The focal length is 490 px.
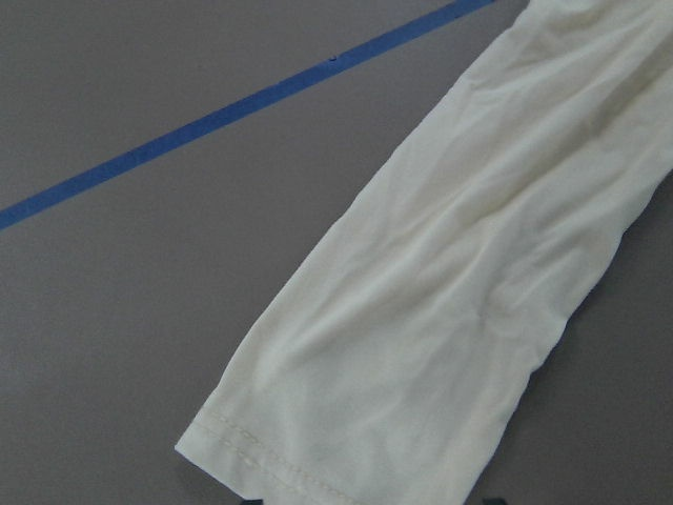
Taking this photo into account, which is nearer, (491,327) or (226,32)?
(491,327)

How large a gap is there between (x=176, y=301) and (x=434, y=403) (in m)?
0.115

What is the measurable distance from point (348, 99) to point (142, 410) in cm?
16.5

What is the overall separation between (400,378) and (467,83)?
0.449ft

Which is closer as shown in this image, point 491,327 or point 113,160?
point 491,327

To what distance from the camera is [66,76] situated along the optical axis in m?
0.253

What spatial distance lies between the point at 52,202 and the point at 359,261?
0.488ft

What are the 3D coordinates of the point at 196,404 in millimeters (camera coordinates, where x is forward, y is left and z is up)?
(196, 57, -60)

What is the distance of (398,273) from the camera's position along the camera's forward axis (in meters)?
0.198

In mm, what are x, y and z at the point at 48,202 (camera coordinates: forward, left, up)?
(231, 136, 25)

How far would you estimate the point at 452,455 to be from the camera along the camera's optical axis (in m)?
0.178

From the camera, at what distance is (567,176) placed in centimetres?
20.4

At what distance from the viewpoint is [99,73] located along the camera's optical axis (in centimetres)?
25.1

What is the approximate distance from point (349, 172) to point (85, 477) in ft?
0.543

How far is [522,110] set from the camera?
21.6cm

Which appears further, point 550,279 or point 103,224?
point 103,224

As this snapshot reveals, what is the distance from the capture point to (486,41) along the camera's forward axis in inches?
9.28

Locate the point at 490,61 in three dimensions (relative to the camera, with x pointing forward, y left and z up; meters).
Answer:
(0.227, -0.071, 0.090)

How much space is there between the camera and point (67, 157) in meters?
0.237

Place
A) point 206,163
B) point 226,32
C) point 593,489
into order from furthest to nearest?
1. point 226,32
2. point 206,163
3. point 593,489

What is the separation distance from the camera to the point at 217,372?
199 mm

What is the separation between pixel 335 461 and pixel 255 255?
90 mm

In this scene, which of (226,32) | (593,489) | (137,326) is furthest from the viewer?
(226,32)
